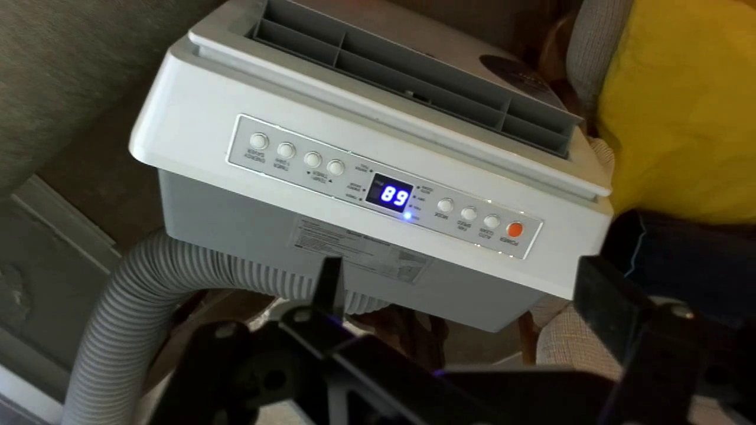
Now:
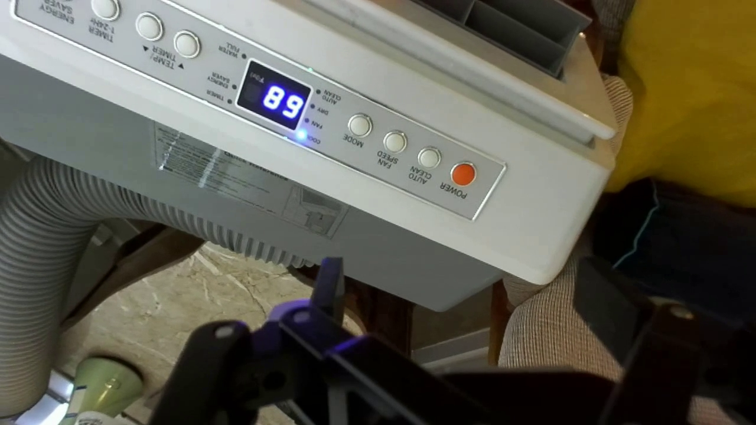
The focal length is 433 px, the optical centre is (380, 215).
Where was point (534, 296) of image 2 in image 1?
[557, 316]
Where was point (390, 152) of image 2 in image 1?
[466, 220]
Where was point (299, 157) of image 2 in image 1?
[405, 230]
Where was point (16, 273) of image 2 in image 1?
[118, 345]
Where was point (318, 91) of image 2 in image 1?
[418, 187]
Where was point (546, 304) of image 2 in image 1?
[567, 322]
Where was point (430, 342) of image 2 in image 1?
hidden
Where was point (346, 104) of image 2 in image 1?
[436, 193]
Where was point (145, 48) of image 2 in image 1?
[308, 172]
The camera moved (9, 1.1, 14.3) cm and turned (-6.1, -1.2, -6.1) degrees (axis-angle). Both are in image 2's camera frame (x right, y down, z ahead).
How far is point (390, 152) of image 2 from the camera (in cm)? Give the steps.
Match in image 1: (466, 220)
Lens distortion: small
Corrected for the turn = (466, 220) rotated by (6.1, 1.2, 6.1) degrees = (477, 183)
Parallax in x = 477 - 390 = 87 px
Pixels from centre = 477 - 380 = 97 px
Depth = (focal length * move right - pixels from centre * move ahead) / parallax = (433 * 9 - 97 * 14.3) / 87 = (3897 - 1387.1) / 87 = 2509.9 / 87 = 28.8 cm
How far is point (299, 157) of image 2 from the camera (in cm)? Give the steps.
Match in image 1: (405, 230)
Lens distortion: small
Corrected for the turn = (405, 230) rotated by (6.1, 1.2, 6.1) degrees = (415, 187)
Parallax in x = 415 - 299 = 116 px
Pixels from centre = 415 - 380 = 35 px
Depth = (focal length * move right - pixels from centre * move ahead) / parallax = (433 * 9 - 35 * 14.3) / 116 = (3897 - 500.5) / 116 = 3396.5 / 116 = 29.3 cm
